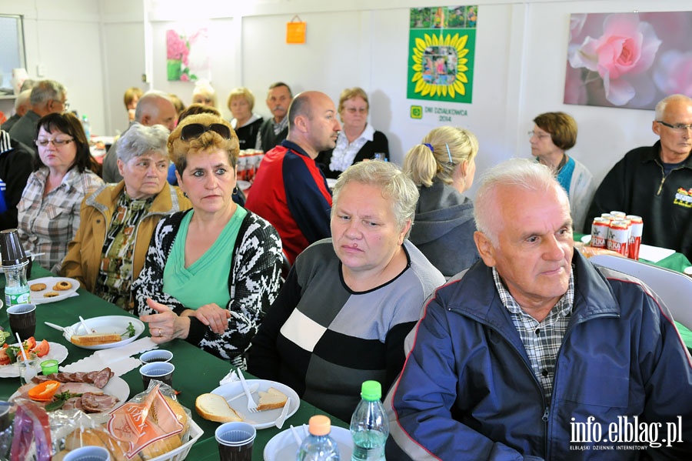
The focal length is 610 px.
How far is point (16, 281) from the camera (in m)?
2.285
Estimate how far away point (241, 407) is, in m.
1.725
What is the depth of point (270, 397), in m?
1.708
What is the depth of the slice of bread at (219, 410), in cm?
163.8
